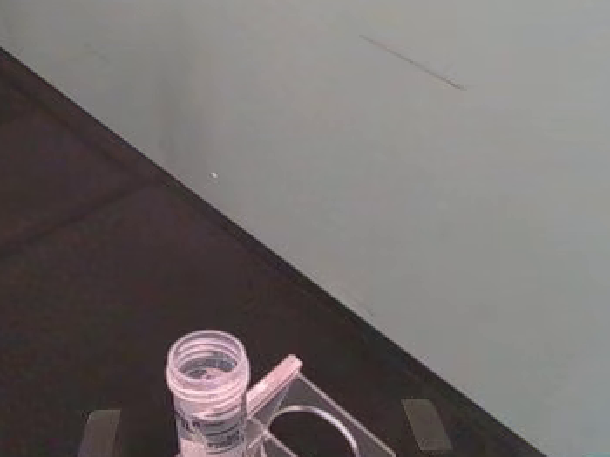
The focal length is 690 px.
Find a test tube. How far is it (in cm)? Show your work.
Position in the image: (208, 361)
Opposite edges: (181, 453), (245, 452)
Apparent span = sqrt((245 - 181)^2 + (453 - 452)^2) = 64 px
Physical span ≈ 1.5 cm
Depth = focal length * physical span / apparent span = 690 * 1.5 / 64 = 16.2 cm
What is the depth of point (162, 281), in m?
0.339
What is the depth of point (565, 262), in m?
0.642
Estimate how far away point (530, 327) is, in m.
0.693
